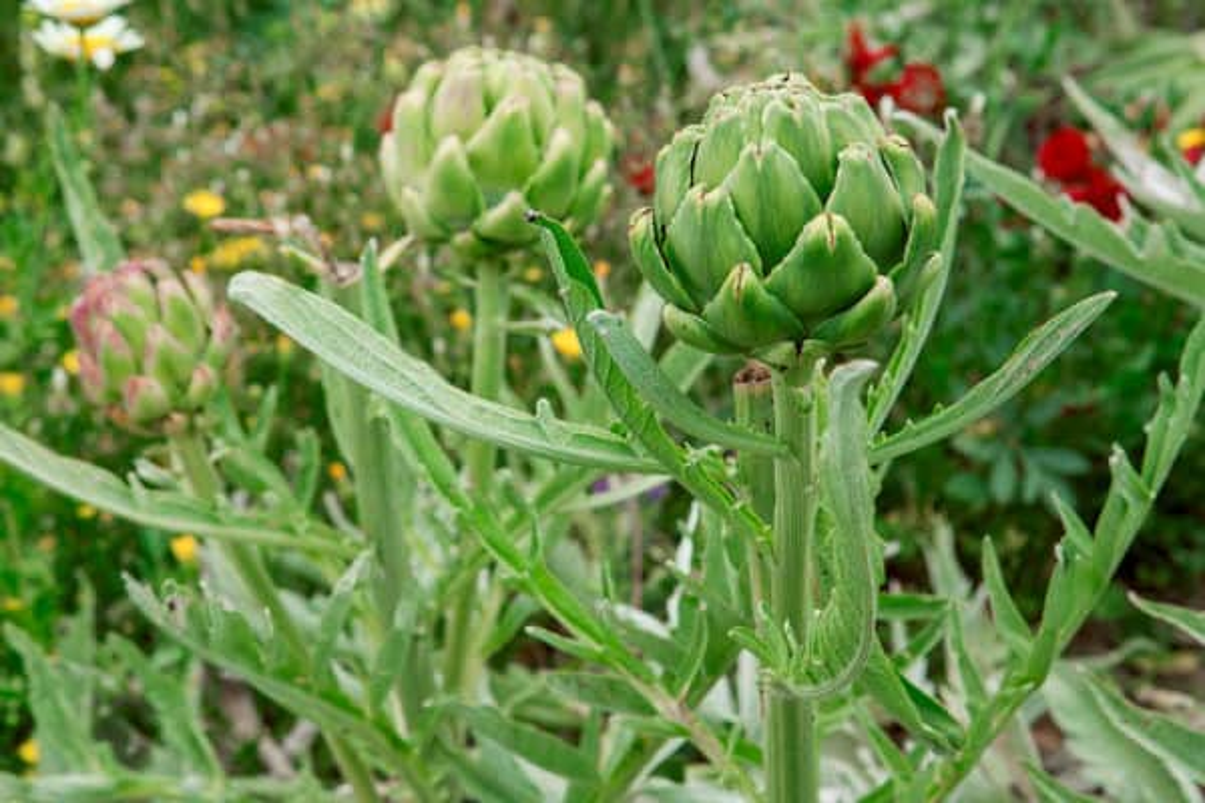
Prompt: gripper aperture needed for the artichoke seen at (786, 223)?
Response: 8.9 centimetres

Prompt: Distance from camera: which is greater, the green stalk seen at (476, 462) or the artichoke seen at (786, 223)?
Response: the green stalk

